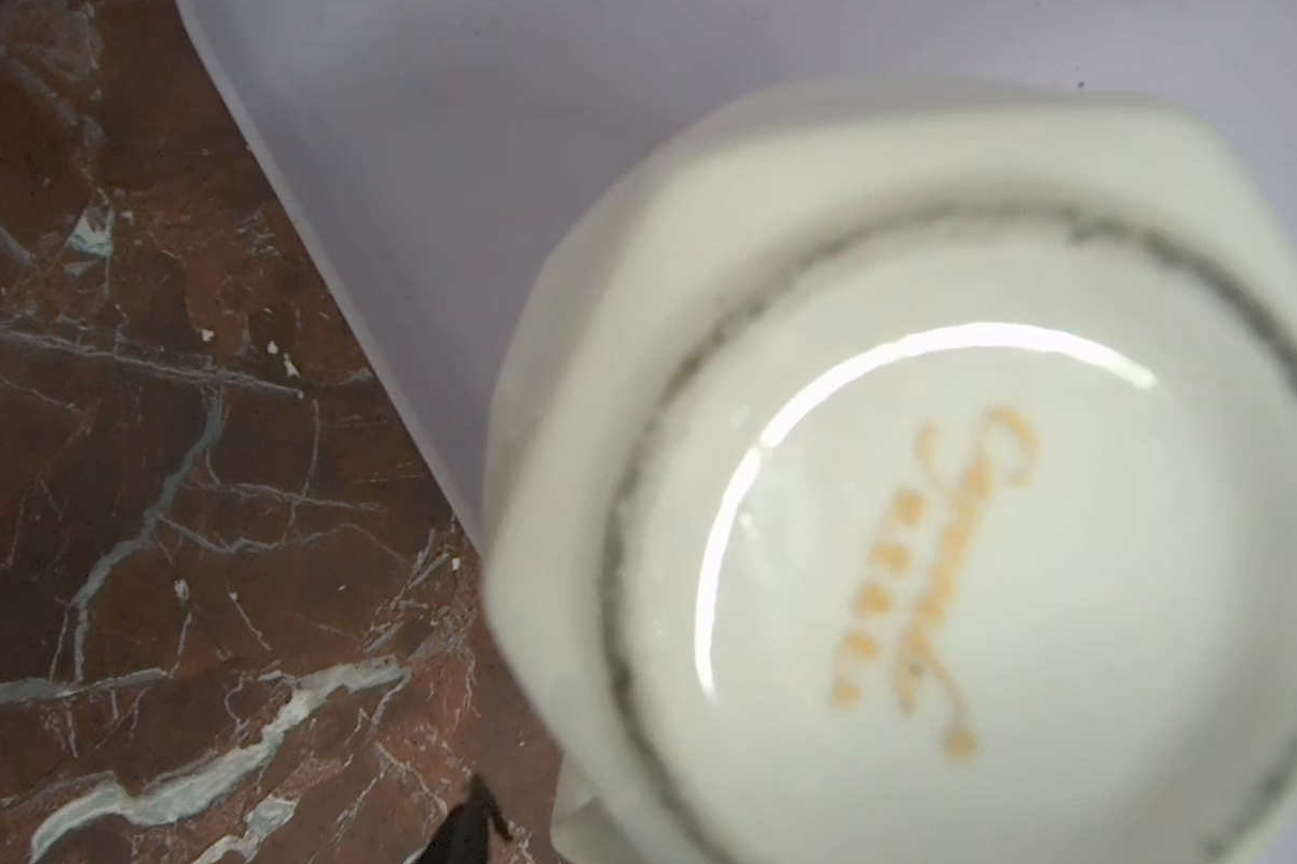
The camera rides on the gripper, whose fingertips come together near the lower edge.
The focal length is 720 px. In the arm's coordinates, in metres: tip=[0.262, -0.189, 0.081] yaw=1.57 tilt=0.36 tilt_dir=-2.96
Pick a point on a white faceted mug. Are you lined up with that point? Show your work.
White faceted mug: pixel (959, 557)
Where the gripper would land: (651, 632)
Error right in the image ≈ 0.024 m
Error up in the image ≈ 0.048 m
Image right, in the arm's axes = (cos(yaw), sin(yaw)) = (cos(1.57), sin(1.57)) = (0.001, 1.000)
Image up, in the arm's axes = (-sin(yaw), cos(yaw)) = (-1.000, 0.001)
Move = error right × image right + error up × image up = 0.024 × (0.001, 1.000) + 0.048 × (-1.000, 0.001) = (-0.048, 0.024) m
New position = tip + move = (0.262, -0.189) + (-0.048, 0.024) = (0.214, -0.165) m
Length of the move = √((-0.048)² + 0.024²) = 0.054 m
Lined up (within 0.02 m)? 0.054 ≥ 0.02, so no
